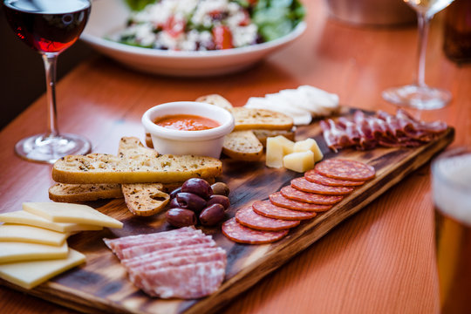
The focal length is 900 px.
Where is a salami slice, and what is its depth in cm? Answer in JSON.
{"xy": [249, 234], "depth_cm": 67.1}
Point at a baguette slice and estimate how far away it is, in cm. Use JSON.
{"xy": [134, 167], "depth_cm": 73.1}
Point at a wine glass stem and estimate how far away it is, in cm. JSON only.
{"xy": [51, 92], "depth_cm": 80.9}
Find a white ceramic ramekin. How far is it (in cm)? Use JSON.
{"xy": [188, 137], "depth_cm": 74.8}
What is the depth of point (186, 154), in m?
0.76
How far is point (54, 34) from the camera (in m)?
0.77
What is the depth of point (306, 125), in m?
0.89
